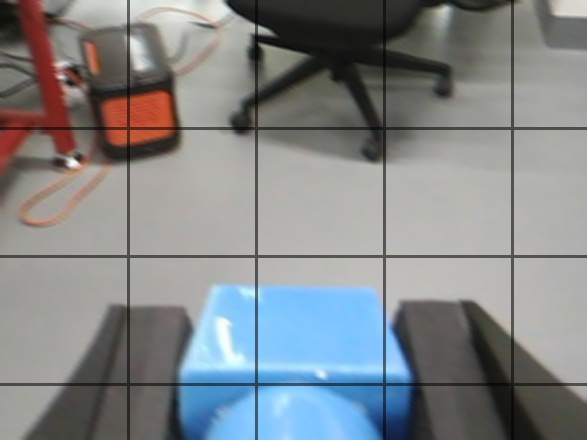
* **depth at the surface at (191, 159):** 6.2 ft
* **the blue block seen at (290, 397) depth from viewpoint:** 0.3 ft
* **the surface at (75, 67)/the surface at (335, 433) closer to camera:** the surface at (335, 433)
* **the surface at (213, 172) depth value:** 6.0 ft
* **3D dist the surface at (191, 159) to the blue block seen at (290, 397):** 6.0 ft
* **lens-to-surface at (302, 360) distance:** 0.3 ft
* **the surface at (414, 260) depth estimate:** 5.3 ft
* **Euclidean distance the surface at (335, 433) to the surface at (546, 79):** 7.3 ft
